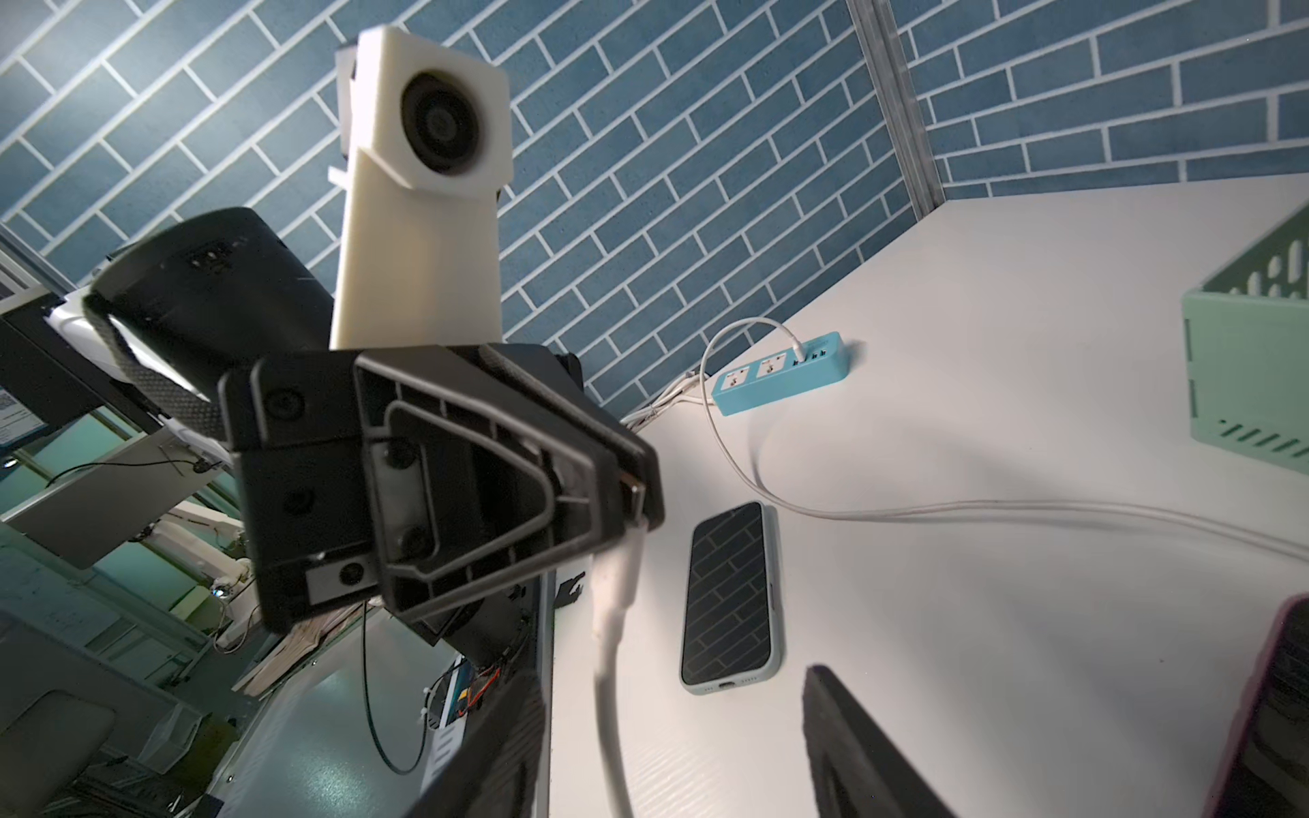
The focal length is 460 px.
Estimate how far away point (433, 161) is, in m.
0.11
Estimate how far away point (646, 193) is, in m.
0.64
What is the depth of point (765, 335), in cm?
74.8
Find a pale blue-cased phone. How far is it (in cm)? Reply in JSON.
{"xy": [729, 595], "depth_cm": 34.2}
